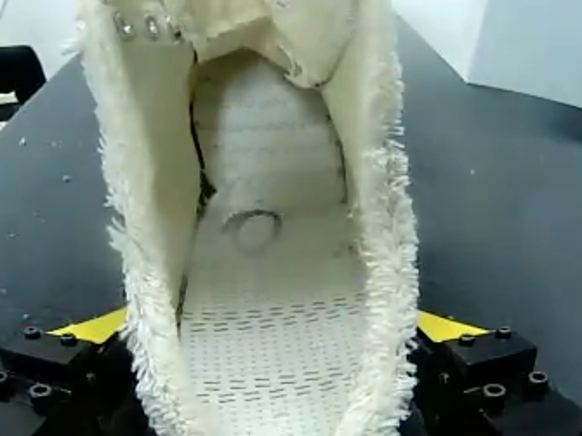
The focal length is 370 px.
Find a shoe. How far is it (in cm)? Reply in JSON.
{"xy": [263, 231], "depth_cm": 14.1}
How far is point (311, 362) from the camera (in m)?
0.101
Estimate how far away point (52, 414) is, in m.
0.050
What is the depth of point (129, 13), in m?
0.108
